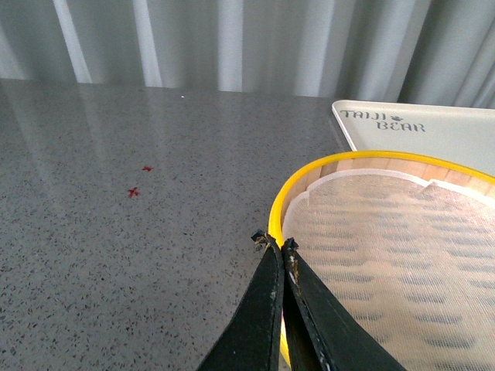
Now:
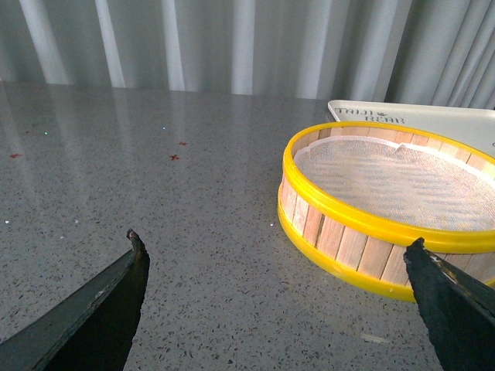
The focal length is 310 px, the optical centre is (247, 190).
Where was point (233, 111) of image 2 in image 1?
[218, 116]
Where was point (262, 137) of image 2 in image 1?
[250, 156]
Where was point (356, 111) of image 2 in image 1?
[365, 115]
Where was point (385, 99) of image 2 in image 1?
[400, 96]
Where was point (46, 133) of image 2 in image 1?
out of view
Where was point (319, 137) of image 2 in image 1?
[322, 174]
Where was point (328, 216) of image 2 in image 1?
hidden
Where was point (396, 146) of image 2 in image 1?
[424, 184]
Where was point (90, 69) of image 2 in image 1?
[51, 61]
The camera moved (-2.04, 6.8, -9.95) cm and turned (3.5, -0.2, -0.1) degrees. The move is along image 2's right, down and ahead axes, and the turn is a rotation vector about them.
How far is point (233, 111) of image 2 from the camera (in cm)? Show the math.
In image 1: (218, 116)
Lens distortion: small
Without the rotation = (218, 116) rotated by (-3.5, 0.2, 0.1) degrees = (220, 136)
Shift in y = 136 − 111 = 25 px
Pixels from centre = 136 − 190 = -54 px
Depth = (focal length × move down − pixels from centre × move ahead) / shift = (310 × 6.8 − (-54) × (-9.95)) / 25 = (2108 − 537.3) / 25 = 1570.7 / 25 = 62.8 cm
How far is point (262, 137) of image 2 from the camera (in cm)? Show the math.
In image 1: (250, 156)
Lens distortion: small
Without the rotation = (250, 156) rotated by (-3.5, 0.2, 0.1) degrees = (251, 175)
Shift in y = 175 − 137 = 38 px
Pixels from centre = 175 − 190 = -15 px
Depth = (focal length × move down − pixels from centre × move ahead) / shift = (310 × 6.8 − (-15) × (-9.95)) / 38 = (2108 − 149.25) / 38 = 1958.75 / 38 = 51.5 cm
